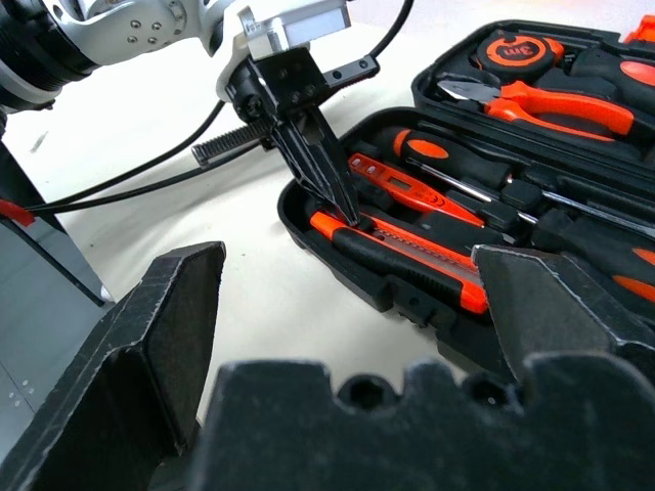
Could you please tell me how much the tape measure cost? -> Sorry, the photo can't tell me that.
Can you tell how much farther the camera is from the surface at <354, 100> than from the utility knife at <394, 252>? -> Roughly 5.7in farther from the camera.
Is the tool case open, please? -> Yes, it is open.
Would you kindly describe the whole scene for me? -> An open black case of orange and black hand tools, including pliers, screwdrivers and a tape measure, rests on a pale surface. A white and black robot arm reaches in from the upper left, with its black gripper at a utility knife in the case. Dark gripper jaws frame the bottom of the view.
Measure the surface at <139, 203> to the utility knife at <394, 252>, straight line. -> That's roughly 9.3in.
